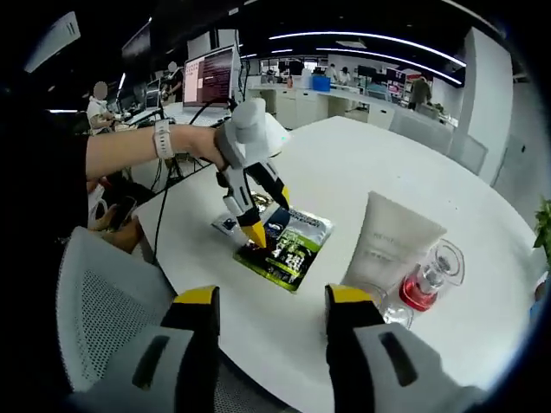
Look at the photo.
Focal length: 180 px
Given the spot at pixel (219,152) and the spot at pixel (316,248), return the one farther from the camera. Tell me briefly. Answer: It's the spot at pixel (316,248).
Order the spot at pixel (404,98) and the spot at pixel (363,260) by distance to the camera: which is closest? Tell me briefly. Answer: It's the spot at pixel (363,260).
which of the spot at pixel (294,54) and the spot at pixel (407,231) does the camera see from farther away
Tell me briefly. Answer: The more distant is the spot at pixel (294,54).
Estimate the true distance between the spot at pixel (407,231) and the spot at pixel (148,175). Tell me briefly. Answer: They're about 193.4 centimetres apart.
